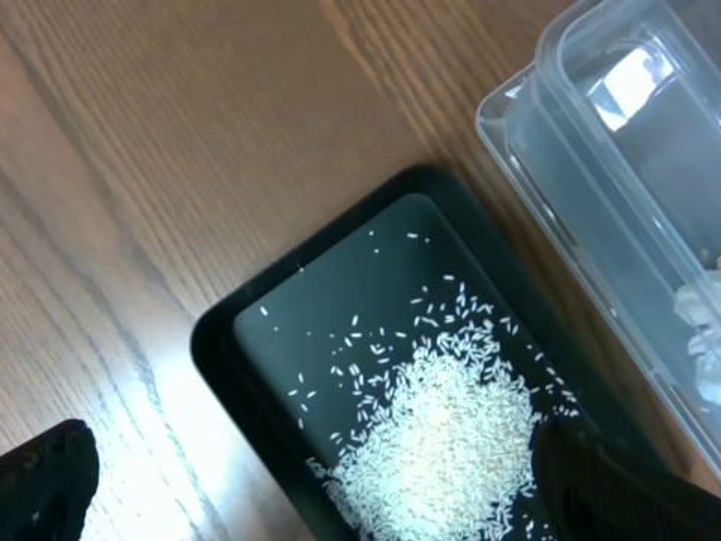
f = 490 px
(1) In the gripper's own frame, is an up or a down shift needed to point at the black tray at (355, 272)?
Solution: Down
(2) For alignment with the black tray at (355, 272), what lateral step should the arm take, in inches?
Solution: 1.2 inches to the right
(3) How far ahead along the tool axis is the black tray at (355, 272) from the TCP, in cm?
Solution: About 21.8 centimetres
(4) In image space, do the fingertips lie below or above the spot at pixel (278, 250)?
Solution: Below
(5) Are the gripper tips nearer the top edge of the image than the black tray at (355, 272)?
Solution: No
